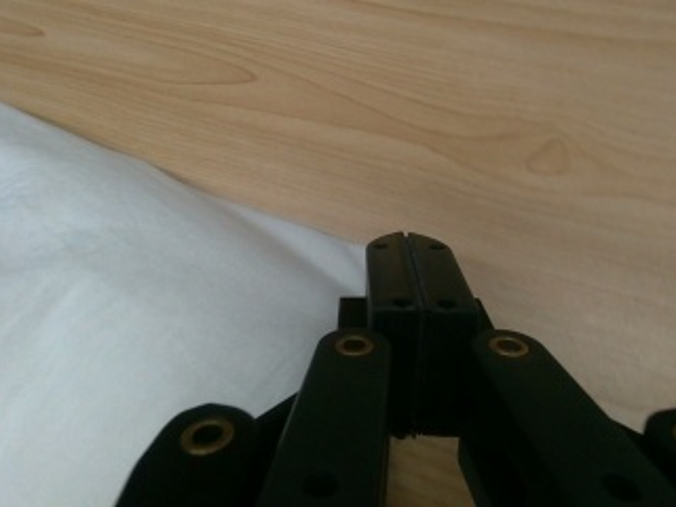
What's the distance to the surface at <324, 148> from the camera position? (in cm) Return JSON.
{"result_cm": 15.1}
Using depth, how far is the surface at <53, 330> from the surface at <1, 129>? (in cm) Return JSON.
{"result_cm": 8.4}
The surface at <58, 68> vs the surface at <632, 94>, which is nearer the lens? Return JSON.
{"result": "surface at <632, 94>"}
